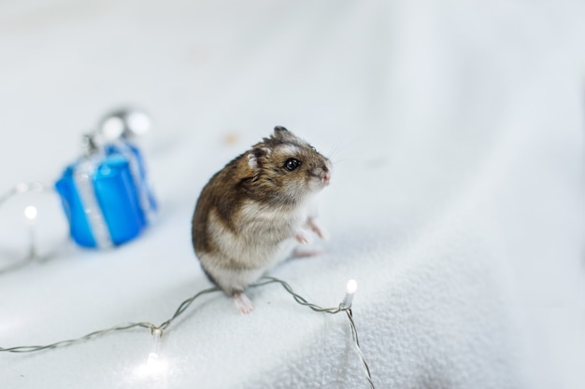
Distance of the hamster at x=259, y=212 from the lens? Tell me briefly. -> It's roughly 23.3 cm from the lens.
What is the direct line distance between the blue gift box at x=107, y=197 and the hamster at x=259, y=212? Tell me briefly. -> Close to 9.2 cm.
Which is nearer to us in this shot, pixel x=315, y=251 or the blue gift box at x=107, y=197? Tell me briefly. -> The closer one is pixel x=315, y=251.
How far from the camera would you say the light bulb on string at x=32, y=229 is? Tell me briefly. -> 29.9 cm, roughly.
